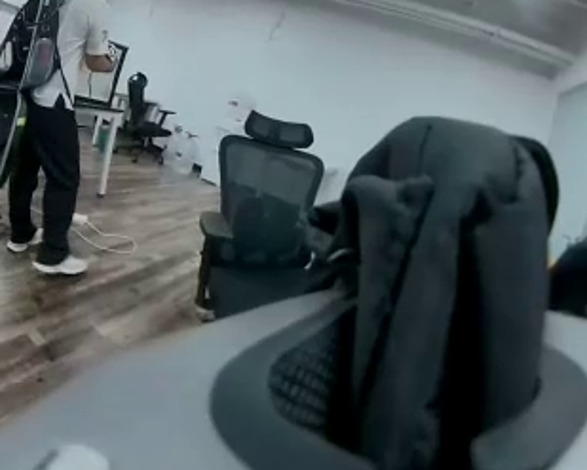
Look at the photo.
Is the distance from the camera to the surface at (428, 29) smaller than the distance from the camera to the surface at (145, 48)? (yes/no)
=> yes
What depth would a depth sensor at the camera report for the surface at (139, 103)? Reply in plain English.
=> The photo places the surface at (139, 103) at a depth of 3.35 meters.
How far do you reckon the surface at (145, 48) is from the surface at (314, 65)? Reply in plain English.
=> Between the surface at (145, 48) and the surface at (314, 65), the distance is 3.02 meters.
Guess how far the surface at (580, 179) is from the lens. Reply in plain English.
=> The estimated depth of the surface at (580, 179) from the camera is 1.61 meters.
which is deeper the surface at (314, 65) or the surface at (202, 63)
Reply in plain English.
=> Of the surface at (314, 65) and the surface at (202, 63), the more distant from the viewpoint is the surface at (202, 63).
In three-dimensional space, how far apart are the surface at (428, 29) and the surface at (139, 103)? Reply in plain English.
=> Measured in 3D, the distance from the surface at (428, 29) to the surface at (139, 103) is 3.79 meters.
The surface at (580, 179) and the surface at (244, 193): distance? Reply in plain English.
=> The distance of the surface at (580, 179) from the surface at (244, 193) is about 2.59 meters.
